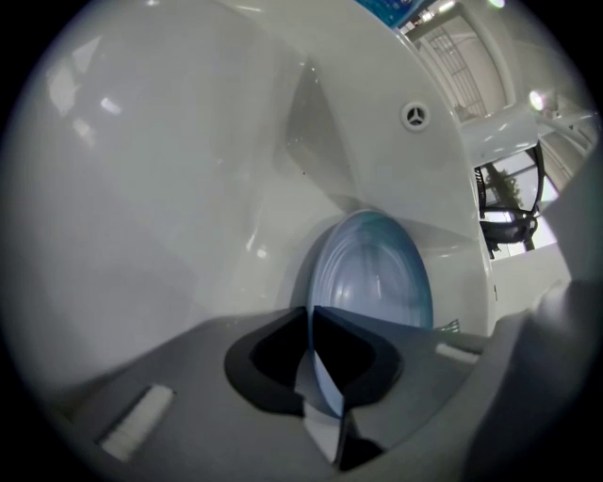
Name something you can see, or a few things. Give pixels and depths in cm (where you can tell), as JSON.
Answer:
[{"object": "blue plate", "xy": [372, 274], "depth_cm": 15.8}, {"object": "sink", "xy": [170, 187]}]

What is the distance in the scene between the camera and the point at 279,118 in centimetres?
8.8

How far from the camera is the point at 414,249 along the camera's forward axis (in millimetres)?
195

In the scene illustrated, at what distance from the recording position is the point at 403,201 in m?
0.156

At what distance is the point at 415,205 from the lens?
15.6 centimetres

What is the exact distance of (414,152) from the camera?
0.104 meters

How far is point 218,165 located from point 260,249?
63 millimetres

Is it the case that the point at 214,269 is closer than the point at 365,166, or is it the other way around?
the point at 214,269

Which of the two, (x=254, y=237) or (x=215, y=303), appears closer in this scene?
(x=215, y=303)

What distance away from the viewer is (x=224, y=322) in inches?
2.87

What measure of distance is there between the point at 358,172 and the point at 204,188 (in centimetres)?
14.1

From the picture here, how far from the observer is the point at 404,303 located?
0.588 feet

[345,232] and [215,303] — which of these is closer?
[215,303]

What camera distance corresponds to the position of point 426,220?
6.76 inches

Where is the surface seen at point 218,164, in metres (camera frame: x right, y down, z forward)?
(-0.054, -0.047, 0.075)

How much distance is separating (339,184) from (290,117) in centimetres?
8.2

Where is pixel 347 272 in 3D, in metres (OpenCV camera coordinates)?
(0.044, 0.035, 0.140)

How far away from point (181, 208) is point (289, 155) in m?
0.096
